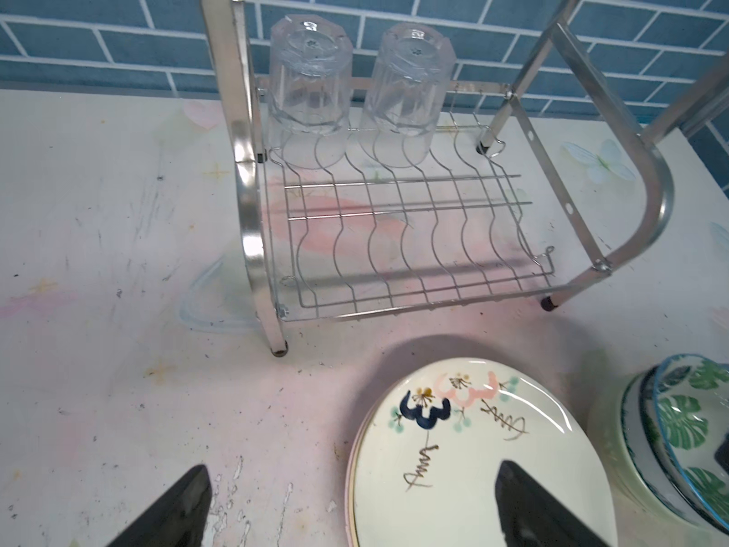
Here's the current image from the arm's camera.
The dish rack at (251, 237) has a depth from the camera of 6.7 inches.
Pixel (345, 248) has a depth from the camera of 13.8 inches.
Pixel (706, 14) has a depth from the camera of 18.8 inches.
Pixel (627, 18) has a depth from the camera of 18.3 inches.
